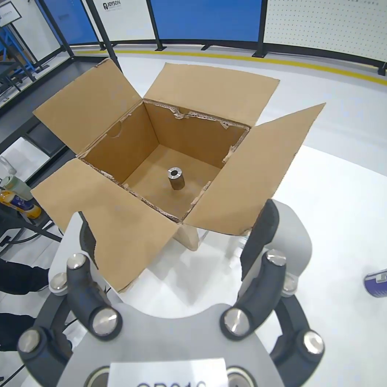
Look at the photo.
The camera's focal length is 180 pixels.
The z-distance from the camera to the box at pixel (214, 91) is 38 cm.
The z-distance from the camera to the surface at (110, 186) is 31 cm.
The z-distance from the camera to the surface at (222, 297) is 35 cm.
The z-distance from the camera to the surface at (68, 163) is 36 cm.
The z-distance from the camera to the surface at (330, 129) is 134 cm.
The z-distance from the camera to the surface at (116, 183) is 33 cm.
